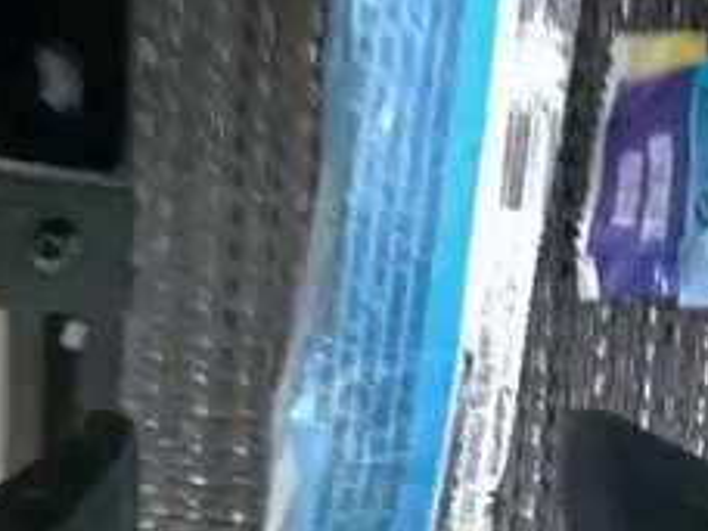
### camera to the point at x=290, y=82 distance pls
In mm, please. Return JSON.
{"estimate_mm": 147}

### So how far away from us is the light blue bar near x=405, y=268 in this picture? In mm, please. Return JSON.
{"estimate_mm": 125}

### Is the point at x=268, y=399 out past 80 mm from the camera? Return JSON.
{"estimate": true}

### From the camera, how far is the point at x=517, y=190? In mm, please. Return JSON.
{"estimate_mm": 128}

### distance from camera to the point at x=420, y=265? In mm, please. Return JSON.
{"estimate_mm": 125}

